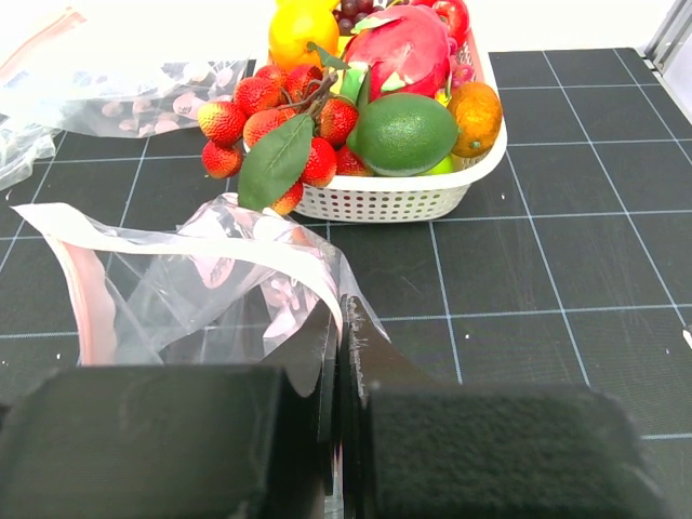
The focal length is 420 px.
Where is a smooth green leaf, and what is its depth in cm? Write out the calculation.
Pixel: (275, 162)
Edge pixels: (256, 143), (295, 182)
Apparent size = √((295 − 256)² + (182 − 143)²) = 55 px
True size ≈ 4.0 cm
Distance from the camera = focal length × true size ÷ apparent size = 420 × 4.0 ÷ 55 = 30.5 cm
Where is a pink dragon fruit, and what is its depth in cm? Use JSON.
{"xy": [407, 49], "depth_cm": 35.2}
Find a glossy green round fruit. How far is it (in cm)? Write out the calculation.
Pixel: (402, 135)
Edge pixels: (369, 167), (436, 100)
Apparent size = √((436 − 369)² + (167 − 100)²) = 95 px
True size ≈ 7.1 cm
Distance from the camera = focal length × true size ÷ apparent size = 420 × 7.1 ÷ 95 = 31.4 cm
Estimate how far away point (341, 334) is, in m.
0.106
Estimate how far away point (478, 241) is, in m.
0.417
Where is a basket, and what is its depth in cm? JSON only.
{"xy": [351, 199], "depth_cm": 37.8}
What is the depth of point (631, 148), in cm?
49.1
